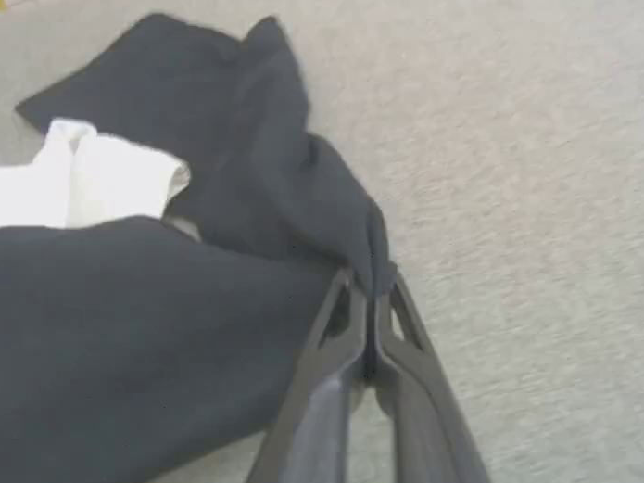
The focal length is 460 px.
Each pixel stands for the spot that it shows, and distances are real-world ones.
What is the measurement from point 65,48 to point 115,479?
245mm

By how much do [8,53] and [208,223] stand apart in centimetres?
20.2

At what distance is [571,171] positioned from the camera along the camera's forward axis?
0.617 feet

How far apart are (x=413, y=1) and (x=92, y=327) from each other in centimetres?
23.9

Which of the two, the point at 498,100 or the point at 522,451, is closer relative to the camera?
the point at 522,451

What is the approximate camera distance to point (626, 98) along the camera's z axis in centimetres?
20.7

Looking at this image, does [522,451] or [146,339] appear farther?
[146,339]

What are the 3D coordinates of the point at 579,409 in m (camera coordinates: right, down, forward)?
(0.083, 0.054, 0.141)

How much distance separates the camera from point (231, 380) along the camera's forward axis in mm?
162

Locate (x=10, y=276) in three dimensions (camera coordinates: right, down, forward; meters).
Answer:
(-0.119, 0.014, 0.180)

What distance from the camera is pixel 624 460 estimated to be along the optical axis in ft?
0.434

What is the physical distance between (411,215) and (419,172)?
0.023 metres

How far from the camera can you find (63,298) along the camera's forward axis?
0.175 meters

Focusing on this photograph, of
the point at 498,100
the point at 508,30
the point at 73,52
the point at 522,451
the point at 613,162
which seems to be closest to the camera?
the point at 522,451

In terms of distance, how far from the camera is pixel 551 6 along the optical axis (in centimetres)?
25.0

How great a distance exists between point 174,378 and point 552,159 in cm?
17.6

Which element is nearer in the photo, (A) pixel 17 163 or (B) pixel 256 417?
(B) pixel 256 417

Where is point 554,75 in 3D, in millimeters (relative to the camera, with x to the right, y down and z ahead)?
(117, -83, 220)

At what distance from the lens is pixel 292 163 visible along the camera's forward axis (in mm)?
191

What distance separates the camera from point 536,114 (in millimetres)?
207

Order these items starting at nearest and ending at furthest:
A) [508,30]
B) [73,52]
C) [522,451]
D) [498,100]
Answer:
[522,451], [498,100], [508,30], [73,52]

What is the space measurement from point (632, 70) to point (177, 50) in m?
0.236

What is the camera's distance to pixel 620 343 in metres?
0.149
